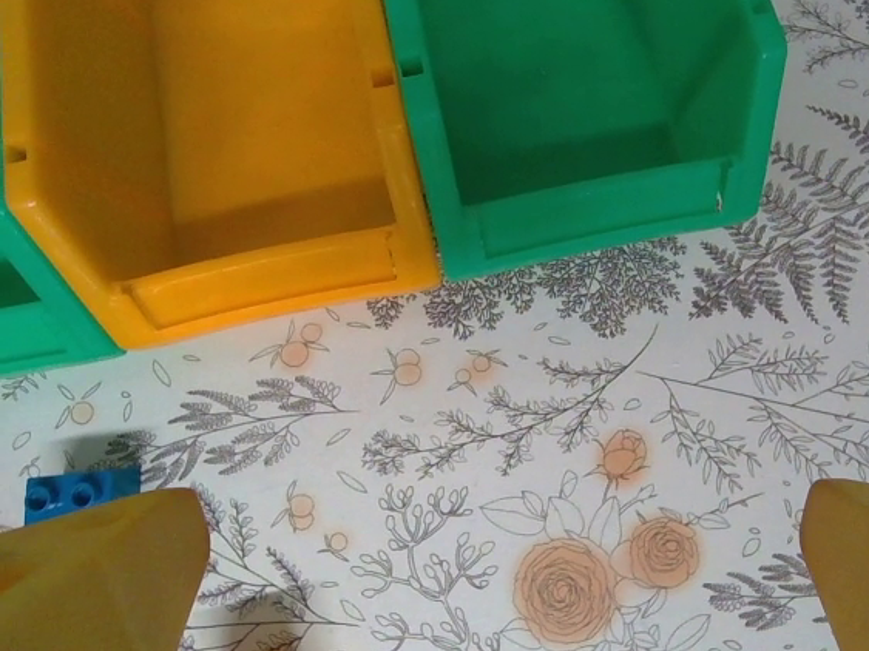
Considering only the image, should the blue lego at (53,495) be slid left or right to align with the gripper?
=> right
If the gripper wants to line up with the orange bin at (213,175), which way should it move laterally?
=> left
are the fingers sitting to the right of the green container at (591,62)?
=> no
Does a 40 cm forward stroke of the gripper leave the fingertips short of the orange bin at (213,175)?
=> no
